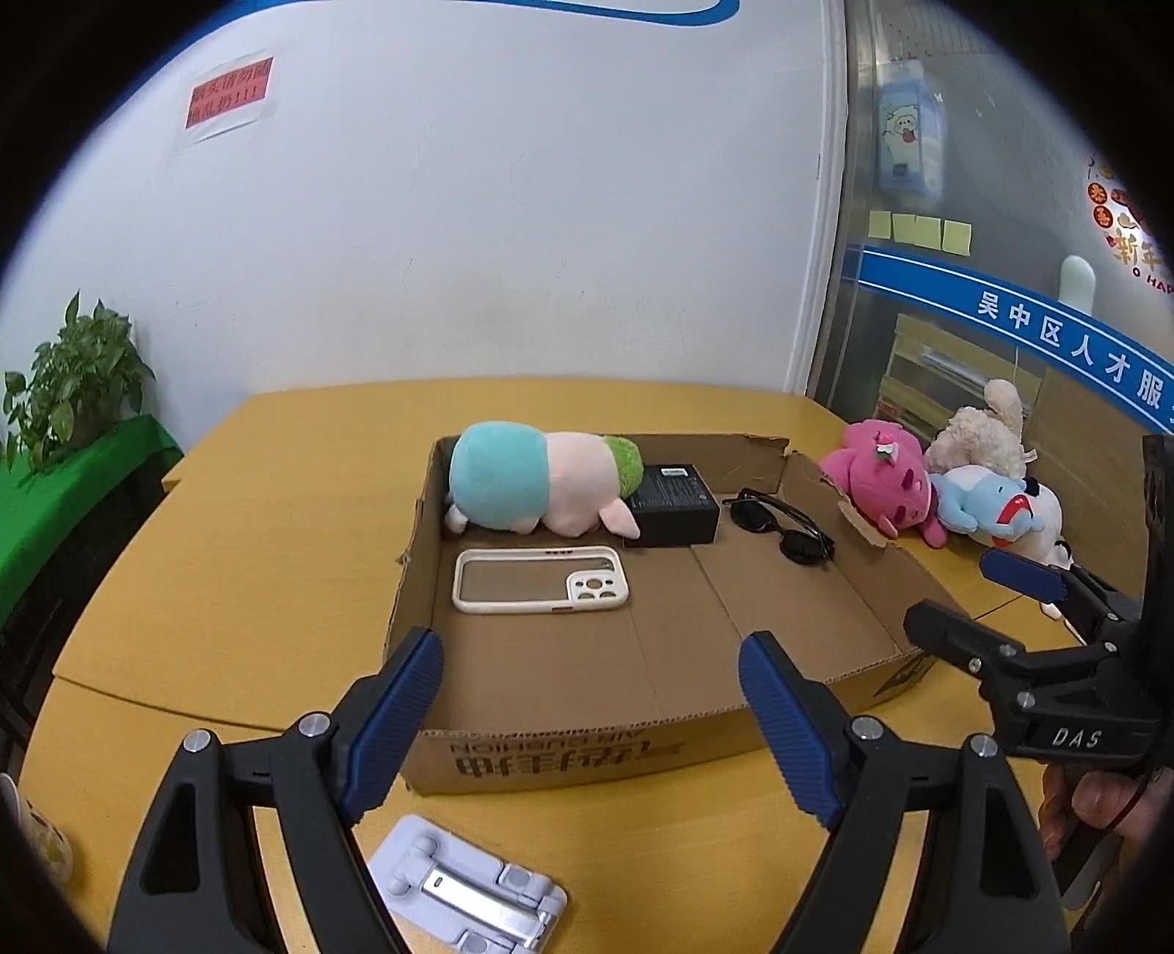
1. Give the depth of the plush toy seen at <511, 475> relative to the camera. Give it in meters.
Looks like 0.39 m.
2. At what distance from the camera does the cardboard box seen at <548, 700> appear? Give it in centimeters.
Looks like 30 cm.
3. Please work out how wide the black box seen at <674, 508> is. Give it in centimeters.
I'd put it at 9 cm.
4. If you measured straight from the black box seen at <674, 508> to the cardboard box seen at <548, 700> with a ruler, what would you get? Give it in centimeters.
Straight line: 23 cm.
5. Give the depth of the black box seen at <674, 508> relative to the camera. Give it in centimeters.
Roughly 44 cm.
